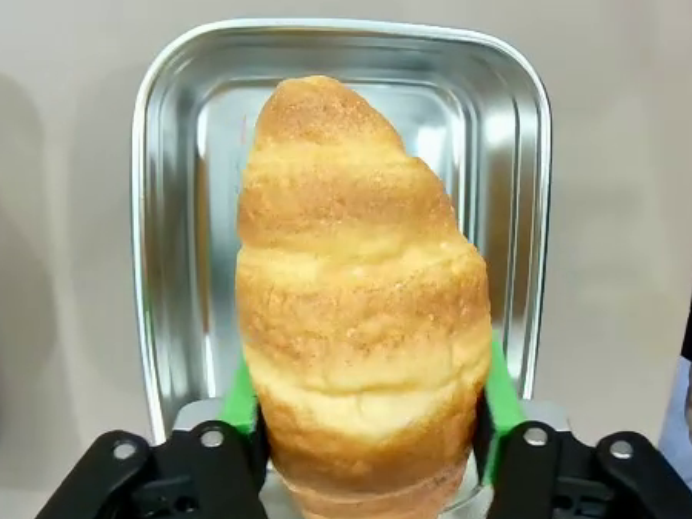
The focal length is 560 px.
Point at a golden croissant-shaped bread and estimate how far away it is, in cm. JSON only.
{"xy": [362, 287], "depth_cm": 10.1}
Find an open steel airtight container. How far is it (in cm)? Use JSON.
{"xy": [185, 70], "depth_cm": 16.2}
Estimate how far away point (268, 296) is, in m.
0.105
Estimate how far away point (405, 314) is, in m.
0.104
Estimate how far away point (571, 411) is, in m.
0.249
